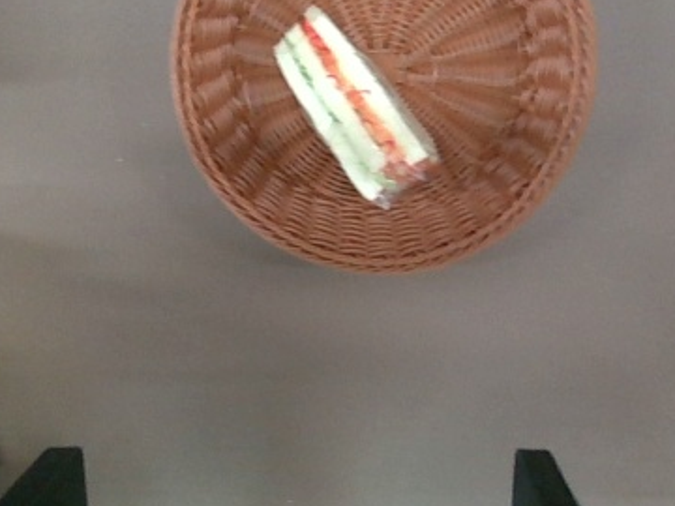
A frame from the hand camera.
Between the spot at <195, 19> and the spot at <109, 403>, the one that comes first in depth is the spot at <195, 19>.
Between the spot at <109, 45> and the spot at <533, 497>, the one that comes first in depth is the spot at <533, 497>.
Seen from the camera, the spot at <79, 231> lies at a depth of 61.3 centimetres.
The spot at <645, 231> is at a depth of 58.4 centimetres.
The camera's distance to the spot at <162, 287> comes out to 62.7 centimetres.
The spot at <79, 231> lies at a distance from the spot at <195, 19> of about 21.9 centimetres.
